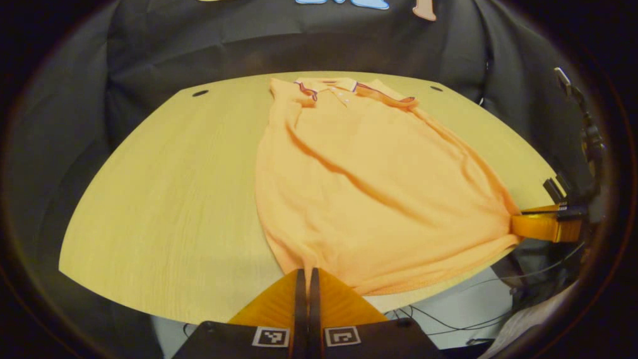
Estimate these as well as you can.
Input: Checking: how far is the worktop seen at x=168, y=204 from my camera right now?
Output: Around 19.5 centimeters.
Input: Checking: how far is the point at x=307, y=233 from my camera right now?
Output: Around 17.4 centimeters.
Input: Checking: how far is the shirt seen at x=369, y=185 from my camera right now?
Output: Around 22.0 centimeters.
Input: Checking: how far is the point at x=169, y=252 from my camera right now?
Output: Around 14.8 centimeters.
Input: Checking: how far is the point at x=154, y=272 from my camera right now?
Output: Around 12.8 centimeters.
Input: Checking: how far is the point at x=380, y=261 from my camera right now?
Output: Around 15.5 centimeters.
